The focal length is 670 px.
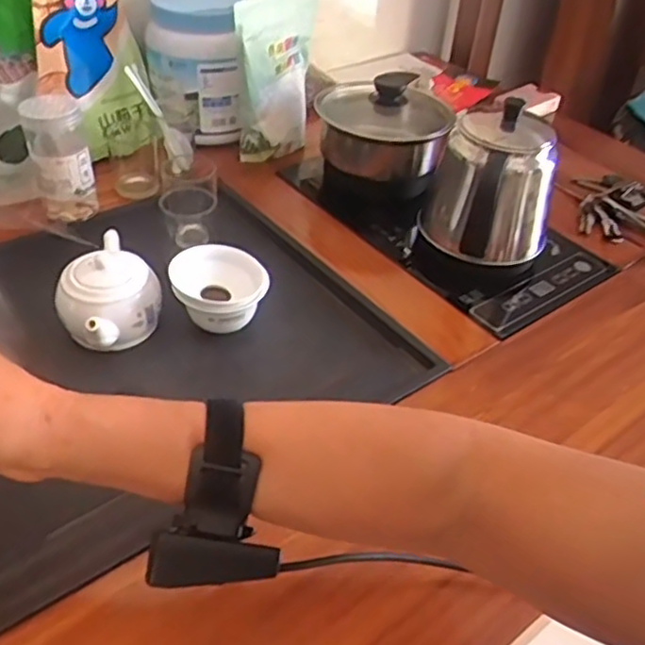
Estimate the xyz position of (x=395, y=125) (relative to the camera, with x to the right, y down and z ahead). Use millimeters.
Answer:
(71, -191, 656)

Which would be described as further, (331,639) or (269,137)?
(269,137)

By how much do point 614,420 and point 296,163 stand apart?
1.384 feet

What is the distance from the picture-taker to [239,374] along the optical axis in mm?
557

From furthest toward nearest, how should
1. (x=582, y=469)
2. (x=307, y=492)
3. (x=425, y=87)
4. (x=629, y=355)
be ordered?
1. (x=425, y=87)
2. (x=629, y=355)
3. (x=307, y=492)
4. (x=582, y=469)

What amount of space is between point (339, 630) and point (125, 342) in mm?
289

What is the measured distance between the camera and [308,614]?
40.6 centimetres

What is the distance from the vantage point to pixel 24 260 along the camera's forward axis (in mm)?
628

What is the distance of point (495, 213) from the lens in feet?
1.798

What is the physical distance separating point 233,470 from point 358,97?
424 mm

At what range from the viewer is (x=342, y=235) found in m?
0.663

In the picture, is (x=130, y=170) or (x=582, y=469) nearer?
(x=582, y=469)

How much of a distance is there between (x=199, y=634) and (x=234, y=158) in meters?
0.481

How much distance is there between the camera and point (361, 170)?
654 millimetres

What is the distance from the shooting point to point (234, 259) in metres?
0.578

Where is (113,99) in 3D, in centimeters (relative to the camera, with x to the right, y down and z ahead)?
(-21.9, -23.3, 70.5)

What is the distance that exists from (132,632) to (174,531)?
3.44 inches

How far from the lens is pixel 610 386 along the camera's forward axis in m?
0.571

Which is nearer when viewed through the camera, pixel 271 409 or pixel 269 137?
pixel 271 409

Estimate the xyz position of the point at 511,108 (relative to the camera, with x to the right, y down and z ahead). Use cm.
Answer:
(14.4, -16.3, 51.4)

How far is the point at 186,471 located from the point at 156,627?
120 millimetres

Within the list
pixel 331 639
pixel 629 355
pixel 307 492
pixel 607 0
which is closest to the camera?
pixel 307 492

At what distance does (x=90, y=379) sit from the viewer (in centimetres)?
54.5
